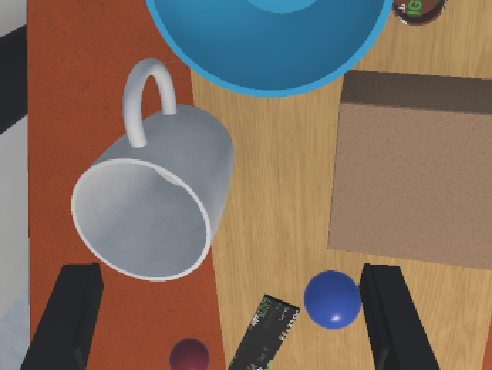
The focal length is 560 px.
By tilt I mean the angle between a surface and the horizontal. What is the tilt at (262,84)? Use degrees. 81°.
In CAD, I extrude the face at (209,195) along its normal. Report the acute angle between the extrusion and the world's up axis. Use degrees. 89°.
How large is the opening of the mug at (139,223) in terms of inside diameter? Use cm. 8.1cm.
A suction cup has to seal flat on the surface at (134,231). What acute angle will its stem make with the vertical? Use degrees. 87°.
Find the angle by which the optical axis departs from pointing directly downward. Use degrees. 34°.
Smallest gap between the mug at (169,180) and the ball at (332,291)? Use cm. 9.4cm.
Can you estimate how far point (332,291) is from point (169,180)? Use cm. 14.4cm.
